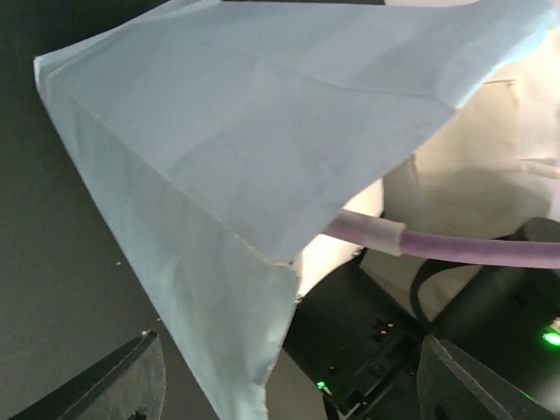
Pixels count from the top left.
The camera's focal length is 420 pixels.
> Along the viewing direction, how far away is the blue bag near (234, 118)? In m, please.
0.134 m
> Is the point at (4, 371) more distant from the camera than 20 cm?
yes
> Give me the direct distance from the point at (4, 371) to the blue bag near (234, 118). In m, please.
0.285 m
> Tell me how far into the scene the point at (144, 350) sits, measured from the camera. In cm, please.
8.4 cm
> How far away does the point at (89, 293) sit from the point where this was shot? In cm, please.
33.2 cm
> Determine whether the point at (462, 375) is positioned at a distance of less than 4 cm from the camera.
no
